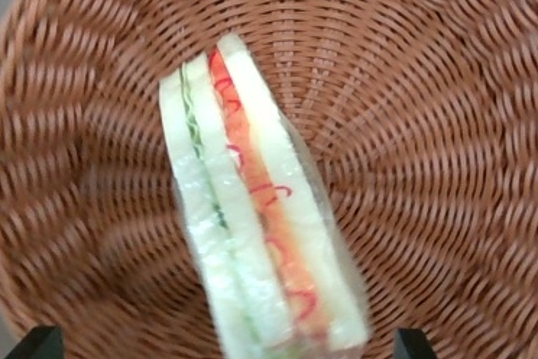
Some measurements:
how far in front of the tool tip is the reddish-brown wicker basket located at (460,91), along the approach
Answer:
0.132m
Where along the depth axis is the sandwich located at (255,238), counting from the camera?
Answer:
0.191m
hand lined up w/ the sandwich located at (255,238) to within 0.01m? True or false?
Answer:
false
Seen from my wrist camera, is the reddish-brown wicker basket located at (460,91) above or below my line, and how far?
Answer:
up 0.064m
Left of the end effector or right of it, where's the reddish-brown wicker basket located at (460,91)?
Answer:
right
